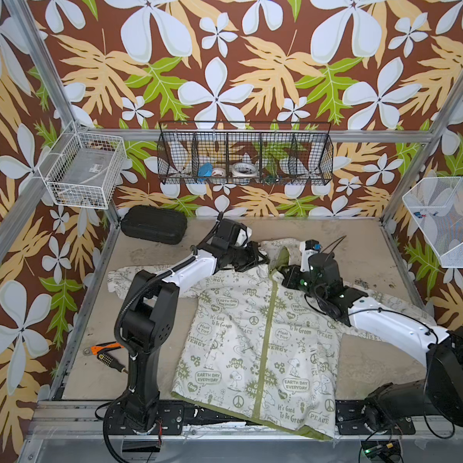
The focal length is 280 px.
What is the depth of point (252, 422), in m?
0.753
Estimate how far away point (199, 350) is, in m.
0.872
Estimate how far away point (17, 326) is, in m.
0.705
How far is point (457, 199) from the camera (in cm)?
86.2
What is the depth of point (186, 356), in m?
0.848
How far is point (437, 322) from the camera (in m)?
0.930
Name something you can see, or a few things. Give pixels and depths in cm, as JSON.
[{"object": "black zippered case", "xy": [166, 226], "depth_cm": 113.5}, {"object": "black wire basket", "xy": [301, 153], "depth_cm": 99.4}, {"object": "white wire basket", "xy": [85, 169], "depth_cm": 88.0}, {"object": "blue object in basket", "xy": [205, 170], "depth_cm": 94.6}, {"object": "white tape roll", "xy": [239, 169], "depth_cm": 100.1}, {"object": "small green circuit board", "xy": [375, 450], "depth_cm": 75.1}]
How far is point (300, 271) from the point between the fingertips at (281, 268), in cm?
10.3
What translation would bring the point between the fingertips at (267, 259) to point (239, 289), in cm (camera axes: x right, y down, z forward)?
-9.0, 10.9, 6.7
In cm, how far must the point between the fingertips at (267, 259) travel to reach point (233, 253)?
16.1
